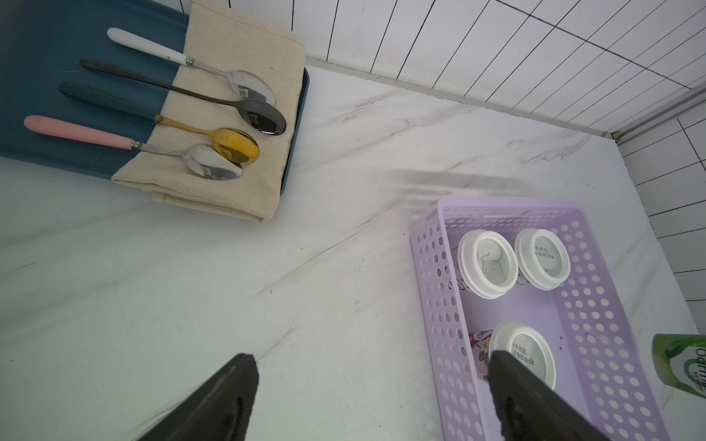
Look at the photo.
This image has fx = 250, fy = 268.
Input: How far apart are the fingertips and the white lid at (540, 250)? Answer in a sentence.
Output: The distance separating the white lid at (540, 250) from the fingertips is 31.2 cm.
Input: Is the tool tip left of the lilac basket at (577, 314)? Yes or no?
Output: yes
Input: Is the separation between the yogurt cup at (513, 337) and the tool tip below 9.8 cm? Yes or no?
Output: no
